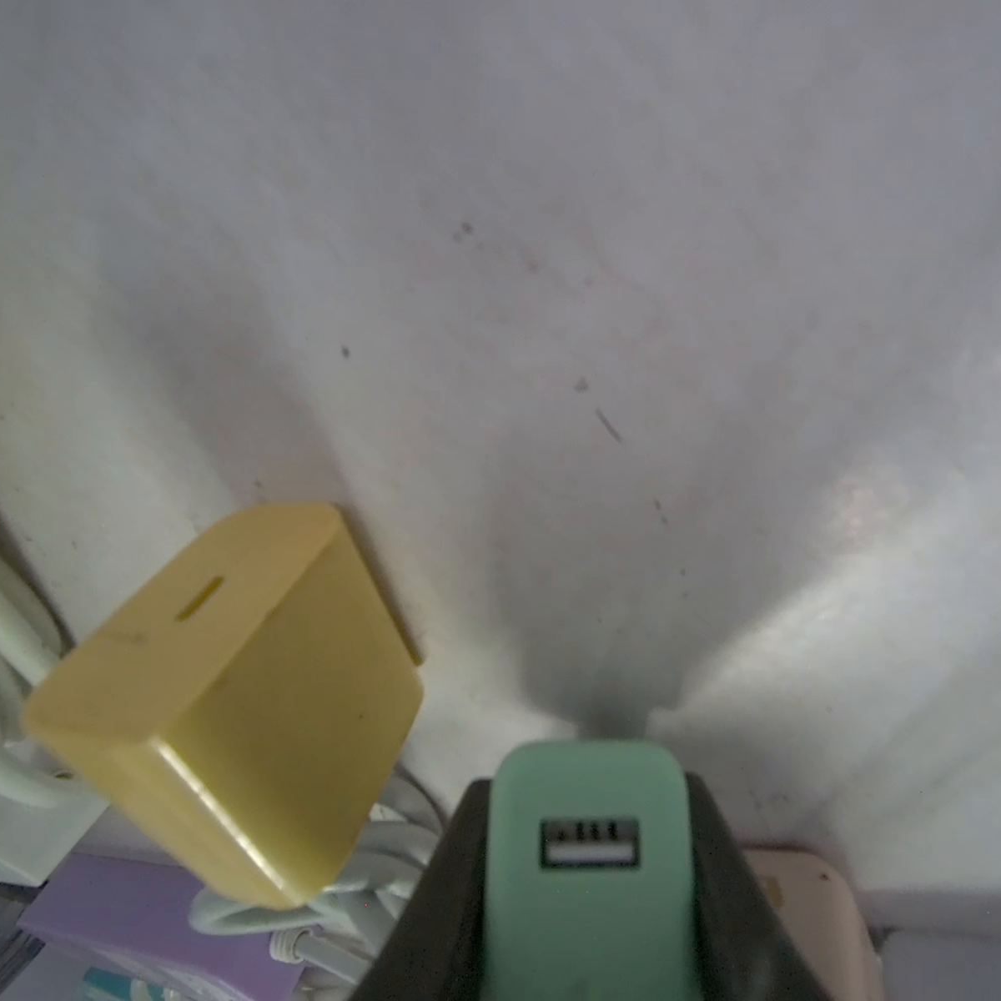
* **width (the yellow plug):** 0.05 m.
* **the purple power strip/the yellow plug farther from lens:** The purple power strip.
